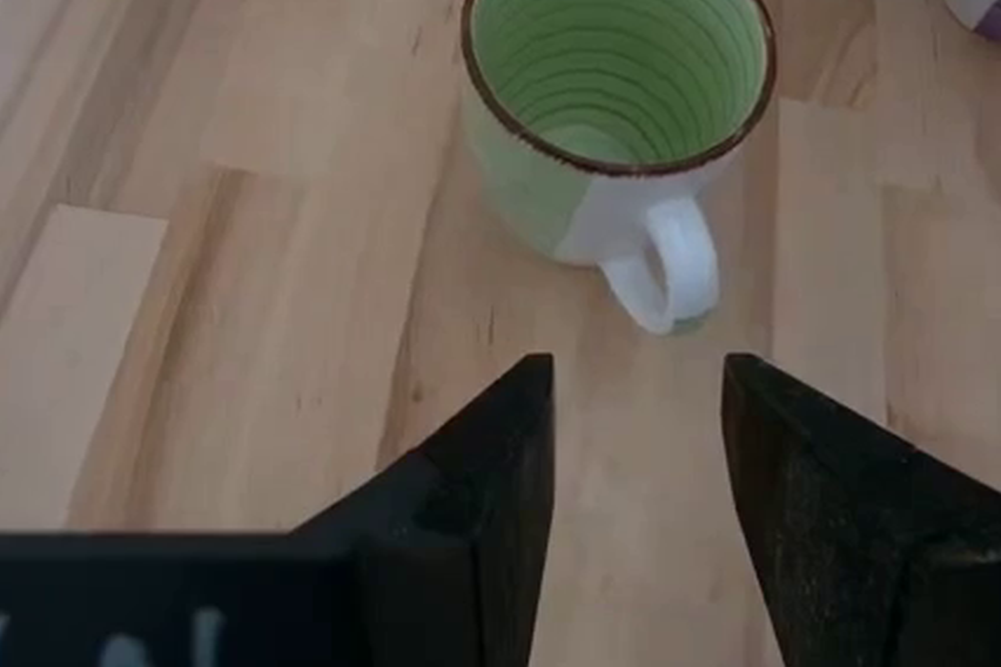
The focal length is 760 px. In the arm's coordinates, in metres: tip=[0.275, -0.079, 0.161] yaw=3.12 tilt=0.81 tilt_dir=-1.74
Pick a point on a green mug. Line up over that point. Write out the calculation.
Green mug: pixel (612, 81)
Going straight down, the gripper lands at: (537, 535)
Gap right in the image ≈ 0.017 m
Gap up in the image ≈ 0.146 m
Image right, in the arm's axes = (cos(yaw), sin(yaw)) = (cos(3.12), sin(3.12)) = (-1.000, 0.022)
Image up, in the arm's axes = (-sin(yaw), cos(yaw)) = (-0.022, -1.000)
Move = gap right × image right + gap up × image up = 0.017 × (-1.000, 0.022) + 0.146 × (-0.022, -1.000) = (-0.020, -0.146) m
Goal = tip + move = (0.275, -0.079) + (-0.020, -0.146) = (0.255, -0.225) m
Distance to move = √((-0.020)² + (-0.146)²) = 0.147 m
Lined up already (within 0.02 m)? 0.147 ≥ 0.02, so no
